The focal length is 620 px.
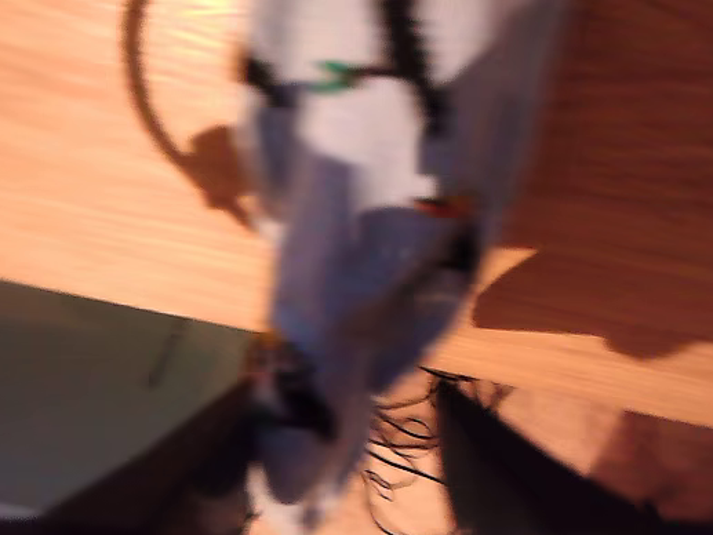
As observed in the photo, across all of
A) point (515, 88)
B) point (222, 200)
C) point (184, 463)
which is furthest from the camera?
point (222, 200)

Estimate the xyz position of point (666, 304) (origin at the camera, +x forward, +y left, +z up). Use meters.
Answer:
(0.147, -0.071, -0.008)

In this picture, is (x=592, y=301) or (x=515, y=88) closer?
(x=515, y=88)

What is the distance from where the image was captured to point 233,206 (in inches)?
5.67

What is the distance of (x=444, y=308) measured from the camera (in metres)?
0.12

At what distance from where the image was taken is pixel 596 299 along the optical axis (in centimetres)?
14.8

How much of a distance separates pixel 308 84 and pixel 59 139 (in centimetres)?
6.5

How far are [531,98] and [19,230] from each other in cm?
12.4

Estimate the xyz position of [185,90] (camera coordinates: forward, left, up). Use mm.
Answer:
(129, 36, 37)

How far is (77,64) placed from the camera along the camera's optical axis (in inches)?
5.04

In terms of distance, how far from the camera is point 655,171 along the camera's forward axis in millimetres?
129

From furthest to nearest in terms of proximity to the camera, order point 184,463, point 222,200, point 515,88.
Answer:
1. point 222,200
2. point 515,88
3. point 184,463

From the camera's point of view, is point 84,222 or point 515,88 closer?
point 515,88

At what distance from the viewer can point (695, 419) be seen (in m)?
0.17

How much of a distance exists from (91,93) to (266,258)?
53 millimetres

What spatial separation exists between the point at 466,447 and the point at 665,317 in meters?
0.07

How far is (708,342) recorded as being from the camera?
0.15 metres

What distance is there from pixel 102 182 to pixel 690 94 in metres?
0.12

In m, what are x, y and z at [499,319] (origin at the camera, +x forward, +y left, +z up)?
(0.154, -0.035, -0.013)

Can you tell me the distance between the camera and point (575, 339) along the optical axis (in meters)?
0.16

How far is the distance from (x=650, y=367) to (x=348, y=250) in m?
0.09

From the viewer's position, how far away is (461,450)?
0.11 metres
